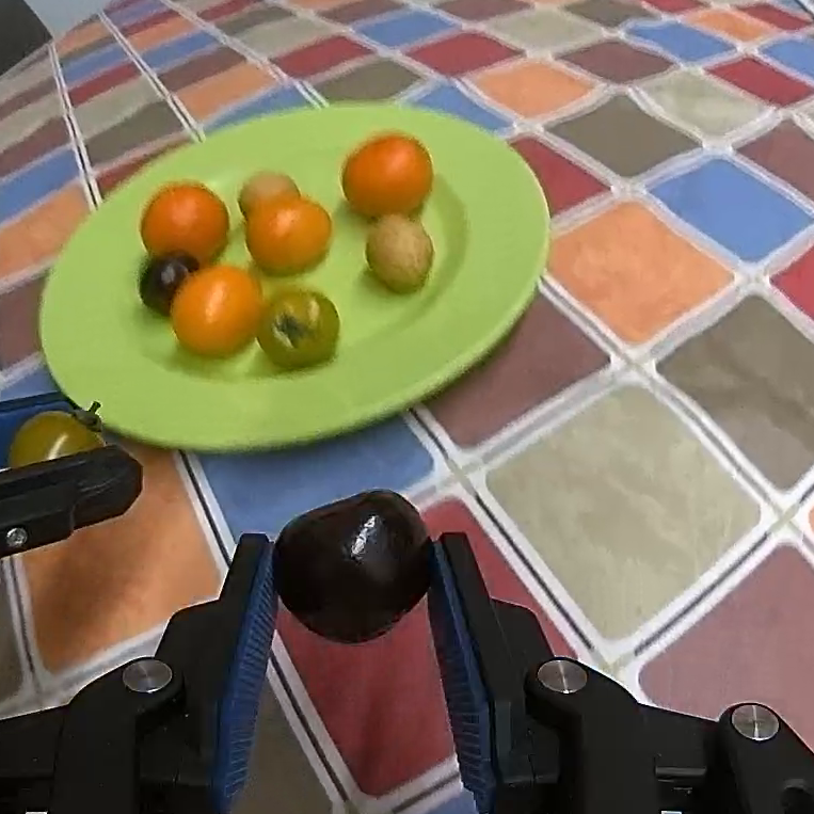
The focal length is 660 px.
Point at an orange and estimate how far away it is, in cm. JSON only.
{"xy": [286, 228], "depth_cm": 25.4}
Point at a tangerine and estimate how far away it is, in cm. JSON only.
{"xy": [185, 219], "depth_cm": 26.6}
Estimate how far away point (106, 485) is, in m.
0.14
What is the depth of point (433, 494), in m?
0.20
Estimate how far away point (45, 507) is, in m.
0.13
